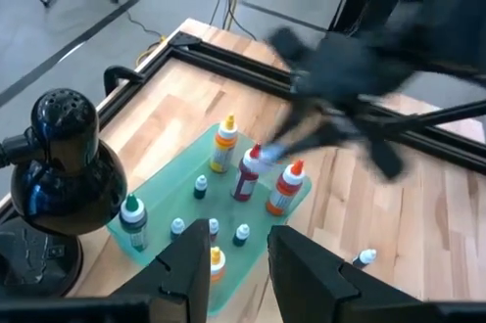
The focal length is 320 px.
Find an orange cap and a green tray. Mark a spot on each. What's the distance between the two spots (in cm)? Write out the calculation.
Orange cap: at (297, 166), depth ≈ 43.4 cm
Green tray: at (165, 194), depth ≈ 50.5 cm
Offset in the image plane ≈ 19.6 cm
Depth offset = 50.5 - 43.4 = 7.1 cm
Total distance = √(offset in the image plane² + depth offset²) = √(19.6² + 7.1²) = 20.8 cm
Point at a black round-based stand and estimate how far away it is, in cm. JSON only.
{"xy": [42, 254], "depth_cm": 39.3}
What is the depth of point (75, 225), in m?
0.348
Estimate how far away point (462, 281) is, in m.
0.487
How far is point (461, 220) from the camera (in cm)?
55.8
